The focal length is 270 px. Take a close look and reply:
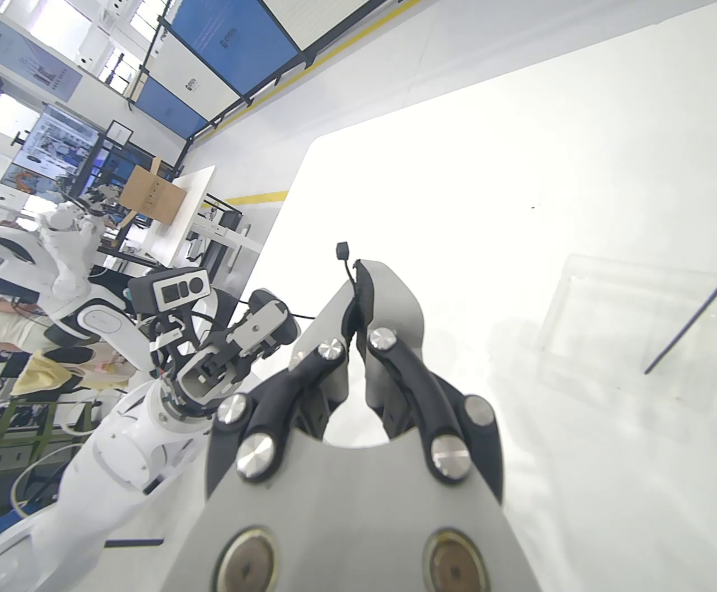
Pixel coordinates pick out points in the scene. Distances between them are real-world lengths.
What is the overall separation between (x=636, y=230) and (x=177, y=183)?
2118mm

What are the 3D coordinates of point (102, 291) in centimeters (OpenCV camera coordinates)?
(-132.9, 4.1, 126.1)

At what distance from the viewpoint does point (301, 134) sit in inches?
81.44

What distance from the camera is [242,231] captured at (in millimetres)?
1876

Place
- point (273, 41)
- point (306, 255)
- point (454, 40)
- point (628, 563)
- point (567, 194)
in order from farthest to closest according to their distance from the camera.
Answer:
point (273, 41)
point (454, 40)
point (306, 255)
point (567, 194)
point (628, 563)

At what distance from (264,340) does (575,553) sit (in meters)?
0.304

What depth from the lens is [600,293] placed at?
0.769ft

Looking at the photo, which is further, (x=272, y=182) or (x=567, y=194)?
(x=272, y=182)

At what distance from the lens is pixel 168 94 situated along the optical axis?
338.6 cm

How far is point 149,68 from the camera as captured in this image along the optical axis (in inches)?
123.86

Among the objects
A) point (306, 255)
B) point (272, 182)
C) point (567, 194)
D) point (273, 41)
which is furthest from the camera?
point (273, 41)

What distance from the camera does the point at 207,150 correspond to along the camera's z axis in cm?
353.7

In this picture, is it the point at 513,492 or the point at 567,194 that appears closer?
the point at 513,492

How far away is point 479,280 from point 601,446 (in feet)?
0.577

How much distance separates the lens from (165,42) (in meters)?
2.771

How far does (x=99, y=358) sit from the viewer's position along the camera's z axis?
5.792 feet

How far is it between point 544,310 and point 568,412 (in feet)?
0.302

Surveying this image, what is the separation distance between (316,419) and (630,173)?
358mm

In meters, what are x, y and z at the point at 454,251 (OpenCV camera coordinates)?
(0.120, -0.041, 0.331)

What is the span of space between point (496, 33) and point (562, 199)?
1534 millimetres

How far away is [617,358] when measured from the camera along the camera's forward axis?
0.214 meters

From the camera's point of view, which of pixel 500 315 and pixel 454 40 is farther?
pixel 454 40

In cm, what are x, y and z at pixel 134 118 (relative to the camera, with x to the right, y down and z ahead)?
(-331.8, -239.1, 359.0)
